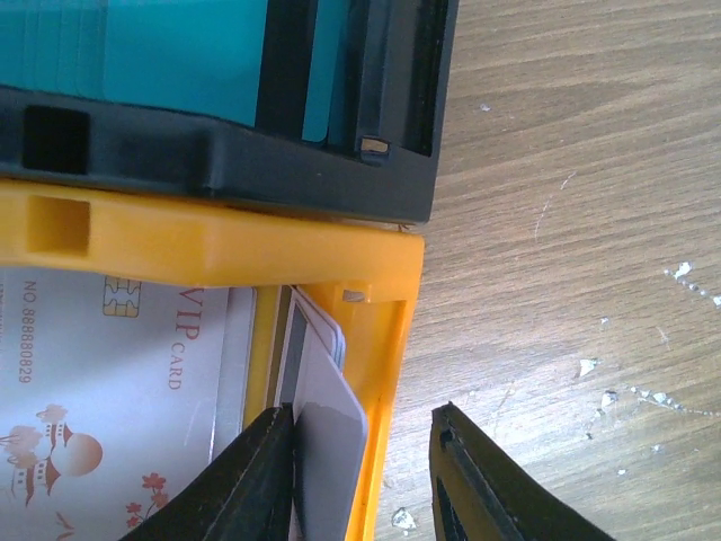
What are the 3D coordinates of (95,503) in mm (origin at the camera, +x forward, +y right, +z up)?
(128, -77, -67)

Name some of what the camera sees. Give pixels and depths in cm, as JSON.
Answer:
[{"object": "black bin", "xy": [225, 158], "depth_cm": 5.3}, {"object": "orange bin", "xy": [225, 242], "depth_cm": 5.7}]

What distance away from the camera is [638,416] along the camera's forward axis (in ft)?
0.51

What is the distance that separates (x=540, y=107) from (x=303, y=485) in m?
0.12

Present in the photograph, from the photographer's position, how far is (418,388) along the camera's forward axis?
0.14 m

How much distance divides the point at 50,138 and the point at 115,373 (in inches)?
3.60

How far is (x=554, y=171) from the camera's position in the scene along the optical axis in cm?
13.7

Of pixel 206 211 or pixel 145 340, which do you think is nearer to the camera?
pixel 206 211

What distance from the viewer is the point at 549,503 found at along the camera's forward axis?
0.06 metres

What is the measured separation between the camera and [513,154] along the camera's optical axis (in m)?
0.14

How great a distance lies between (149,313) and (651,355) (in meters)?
0.16

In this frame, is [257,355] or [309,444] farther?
[257,355]

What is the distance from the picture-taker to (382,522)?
0.15 m

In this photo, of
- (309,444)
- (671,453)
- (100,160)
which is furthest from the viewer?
(671,453)

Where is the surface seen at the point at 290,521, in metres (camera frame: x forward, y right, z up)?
(0.090, -0.014, -0.050)

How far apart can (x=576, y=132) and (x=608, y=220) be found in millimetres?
30

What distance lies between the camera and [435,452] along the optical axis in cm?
9.3

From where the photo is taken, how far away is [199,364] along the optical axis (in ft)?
0.41
